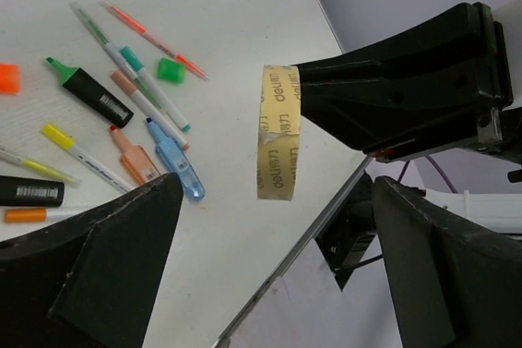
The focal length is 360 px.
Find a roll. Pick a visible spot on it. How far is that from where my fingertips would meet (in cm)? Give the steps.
Where the fingertips would meet: at (275, 182), depth ≈ 14.9 cm
Roll: at (278, 129), depth ≈ 15.9 cm
Forward = object depth - fingertip depth = 15.9 - 14.9 = 1.0 cm
Right of the fingertips ≈ 0.1 cm
Down from the fingertips ≈ -2.2 cm
Total distance = sqrt(forward^2 + right^2 + down^2) = sqrt(1.0^2 + 0.1^2 + (-2.2)^2) = 2.4 cm
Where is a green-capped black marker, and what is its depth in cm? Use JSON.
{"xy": [88, 93], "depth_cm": 37.9}
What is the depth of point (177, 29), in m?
0.487
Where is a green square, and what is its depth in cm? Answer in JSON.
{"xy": [171, 69], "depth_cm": 45.7}
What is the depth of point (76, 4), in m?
0.400
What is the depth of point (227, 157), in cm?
50.7
